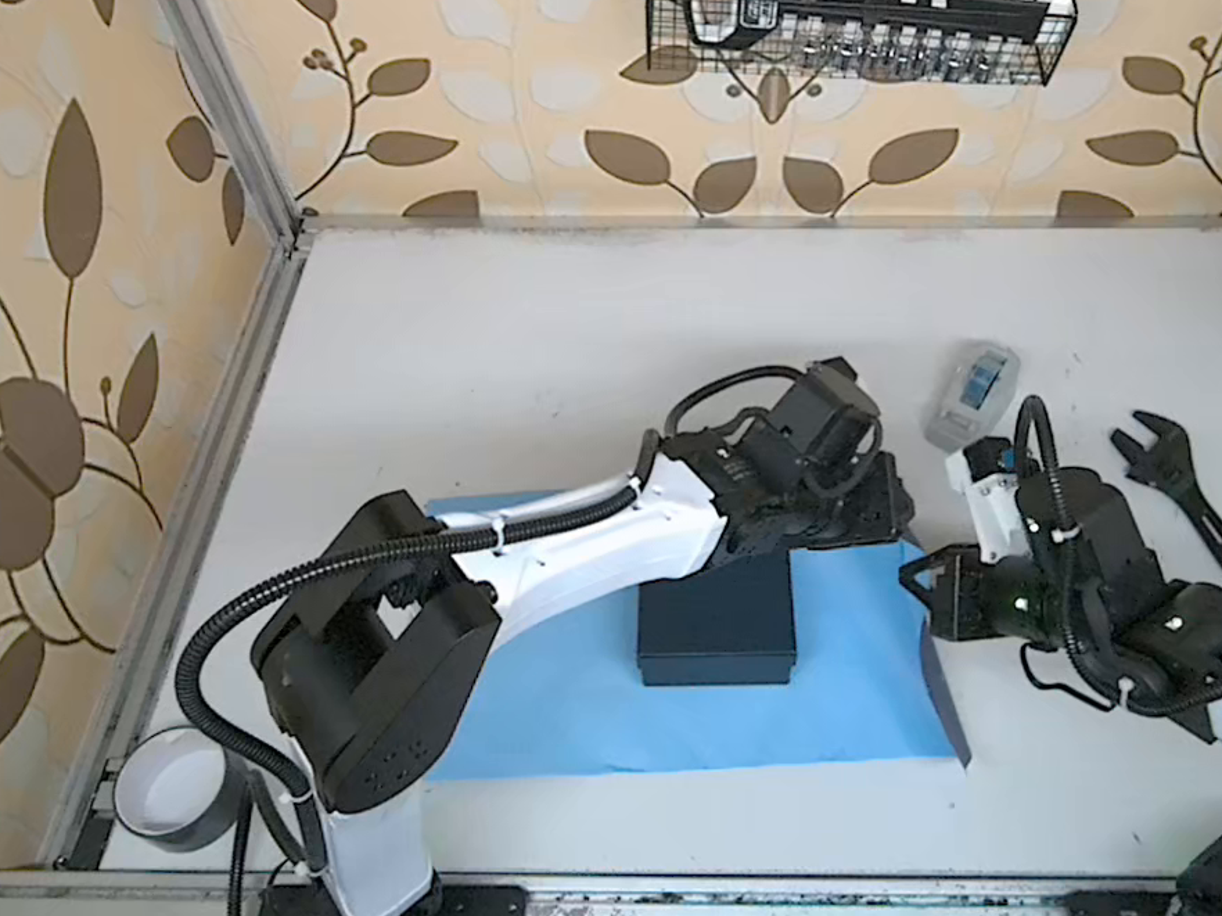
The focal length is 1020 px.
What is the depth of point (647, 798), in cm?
83.9
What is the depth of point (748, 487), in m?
0.644
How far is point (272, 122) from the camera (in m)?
1.160
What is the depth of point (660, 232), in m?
1.223
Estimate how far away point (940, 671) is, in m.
0.856
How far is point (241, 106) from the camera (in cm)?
112.4
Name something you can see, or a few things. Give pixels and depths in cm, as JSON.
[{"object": "dark blue gift box", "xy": [737, 627], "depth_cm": 84.2}, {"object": "black adjustable wrench", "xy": [1167, 462], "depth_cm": 100.4}, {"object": "grey tape dispenser", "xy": [976, 380], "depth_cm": 102.0}]
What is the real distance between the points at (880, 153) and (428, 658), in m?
0.874
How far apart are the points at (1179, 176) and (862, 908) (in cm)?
87.4
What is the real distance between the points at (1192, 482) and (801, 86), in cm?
57.0
